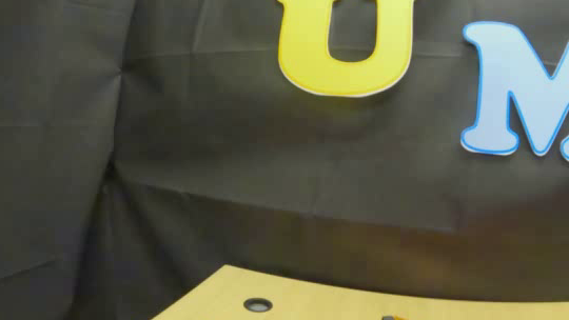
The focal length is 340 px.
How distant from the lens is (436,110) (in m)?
0.637

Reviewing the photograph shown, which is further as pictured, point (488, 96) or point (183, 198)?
point (183, 198)

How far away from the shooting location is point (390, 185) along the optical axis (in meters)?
0.672

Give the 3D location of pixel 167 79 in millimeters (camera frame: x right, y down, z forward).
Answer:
(-328, -257, 878)

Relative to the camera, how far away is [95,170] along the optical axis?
88.8 cm

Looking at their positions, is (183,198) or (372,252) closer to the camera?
(372,252)

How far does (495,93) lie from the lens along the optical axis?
0.578 metres

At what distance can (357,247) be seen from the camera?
0.700 metres

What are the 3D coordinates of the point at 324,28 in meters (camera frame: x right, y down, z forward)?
(0.088, -0.347, 0.727)

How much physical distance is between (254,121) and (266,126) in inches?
1.30

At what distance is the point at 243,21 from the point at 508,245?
2.854 ft

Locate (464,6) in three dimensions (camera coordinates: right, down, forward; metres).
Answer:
(0.397, -0.402, 0.611)

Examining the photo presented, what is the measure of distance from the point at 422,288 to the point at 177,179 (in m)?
0.676

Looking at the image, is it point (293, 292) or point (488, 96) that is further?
point (293, 292)

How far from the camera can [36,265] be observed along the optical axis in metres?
0.676

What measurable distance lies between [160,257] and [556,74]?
1.135 m

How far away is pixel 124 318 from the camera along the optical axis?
36.70 inches

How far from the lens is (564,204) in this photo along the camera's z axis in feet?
1.759

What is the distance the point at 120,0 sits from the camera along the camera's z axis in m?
0.886

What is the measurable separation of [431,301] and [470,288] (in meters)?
0.096

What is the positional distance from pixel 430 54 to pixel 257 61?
1.305ft
